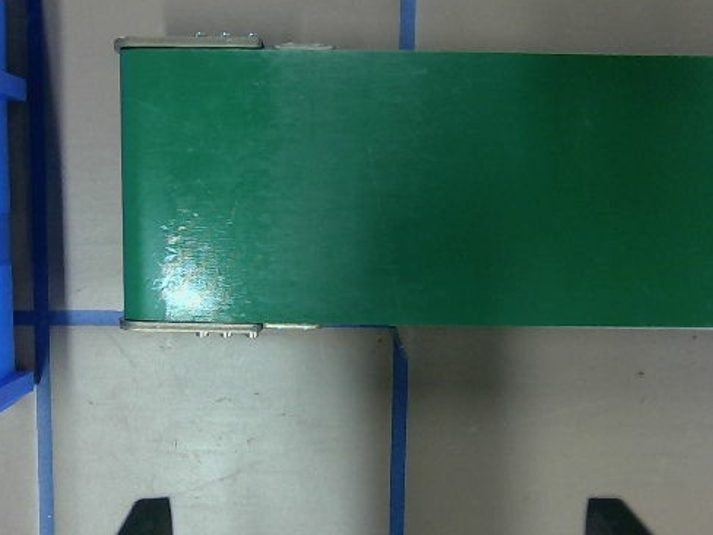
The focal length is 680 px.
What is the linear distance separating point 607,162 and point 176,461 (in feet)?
1.085

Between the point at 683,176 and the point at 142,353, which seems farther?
the point at 142,353

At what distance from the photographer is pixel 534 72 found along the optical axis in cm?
37.2

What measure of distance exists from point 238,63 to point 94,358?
221 mm

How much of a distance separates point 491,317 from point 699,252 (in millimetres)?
121

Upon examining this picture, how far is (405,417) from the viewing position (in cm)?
45.7

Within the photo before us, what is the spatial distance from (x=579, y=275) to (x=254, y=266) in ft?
0.593

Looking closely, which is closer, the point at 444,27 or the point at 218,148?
the point at 218,148

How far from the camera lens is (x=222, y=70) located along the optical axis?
366mm

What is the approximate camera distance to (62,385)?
449mm

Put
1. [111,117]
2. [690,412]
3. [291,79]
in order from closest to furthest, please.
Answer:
[291,79]
[111,117]
[690,412]

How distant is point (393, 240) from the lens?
1.240 ft

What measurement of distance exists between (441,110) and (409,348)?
0.162 meters

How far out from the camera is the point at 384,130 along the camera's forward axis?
37.3 cm

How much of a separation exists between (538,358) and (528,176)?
13.9cm

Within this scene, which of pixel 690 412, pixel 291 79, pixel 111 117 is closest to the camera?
pixel 291 79

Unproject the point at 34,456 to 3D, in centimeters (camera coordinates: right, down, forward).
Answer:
(-21.9, 12.9, 45.2)

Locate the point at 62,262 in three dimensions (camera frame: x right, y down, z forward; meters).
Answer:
(-0.195, -0.003, 0.442)

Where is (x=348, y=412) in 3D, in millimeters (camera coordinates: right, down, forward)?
(-5, 98, 456)

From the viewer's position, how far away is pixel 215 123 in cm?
36.9

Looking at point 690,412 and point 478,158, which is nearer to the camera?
point 478,158

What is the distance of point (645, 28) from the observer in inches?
17.29

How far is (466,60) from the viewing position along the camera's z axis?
0.369 metres
